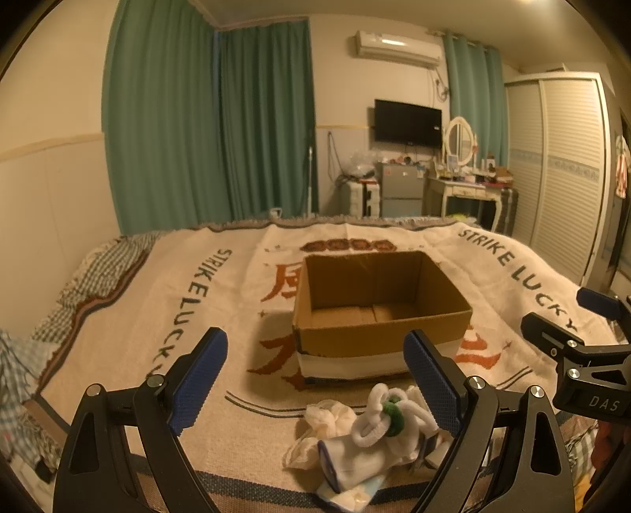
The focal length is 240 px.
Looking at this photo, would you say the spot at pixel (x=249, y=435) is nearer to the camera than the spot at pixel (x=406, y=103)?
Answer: Yes
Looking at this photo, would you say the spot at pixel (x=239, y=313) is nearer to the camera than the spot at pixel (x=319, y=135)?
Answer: Yes
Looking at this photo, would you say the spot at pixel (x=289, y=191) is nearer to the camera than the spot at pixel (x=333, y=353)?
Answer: No
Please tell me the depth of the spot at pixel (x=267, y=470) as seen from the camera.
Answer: 16.8 centimetres
